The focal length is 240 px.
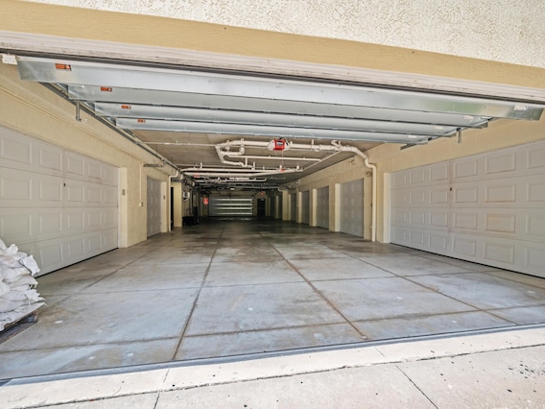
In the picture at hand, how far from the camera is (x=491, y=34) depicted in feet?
4.90

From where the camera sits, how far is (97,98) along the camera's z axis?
278 centimetres

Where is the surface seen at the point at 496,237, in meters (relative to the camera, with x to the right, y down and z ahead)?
(3.75, 0.56, 4.06)

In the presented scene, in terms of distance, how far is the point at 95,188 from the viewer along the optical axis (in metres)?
4.87

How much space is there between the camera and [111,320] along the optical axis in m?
2.23

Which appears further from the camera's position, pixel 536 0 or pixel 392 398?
pixel 536 0

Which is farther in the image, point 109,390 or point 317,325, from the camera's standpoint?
point 317,325

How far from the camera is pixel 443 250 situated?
5.03 meters

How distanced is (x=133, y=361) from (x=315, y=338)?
128 centimetres

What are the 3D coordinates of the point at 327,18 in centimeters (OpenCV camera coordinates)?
(30, -101, 132)

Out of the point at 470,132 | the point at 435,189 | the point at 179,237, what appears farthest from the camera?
the point at 179,237

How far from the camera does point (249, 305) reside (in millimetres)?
2551

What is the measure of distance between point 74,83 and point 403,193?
6551mm

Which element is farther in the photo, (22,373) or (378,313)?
(378,313)

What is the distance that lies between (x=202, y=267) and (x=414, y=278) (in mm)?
3286

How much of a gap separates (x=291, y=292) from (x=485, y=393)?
73.5 inches

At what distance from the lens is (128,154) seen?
6.00m

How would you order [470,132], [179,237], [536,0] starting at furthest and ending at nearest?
[179,237]
[470,132]
[536,0]

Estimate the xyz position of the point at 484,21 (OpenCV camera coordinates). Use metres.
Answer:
(1.29, -1.11, 1.47)

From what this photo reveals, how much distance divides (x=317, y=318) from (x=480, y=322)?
1436 mm

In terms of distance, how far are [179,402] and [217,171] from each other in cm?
909

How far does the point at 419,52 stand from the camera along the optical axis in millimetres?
1472

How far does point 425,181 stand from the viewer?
18.0ft
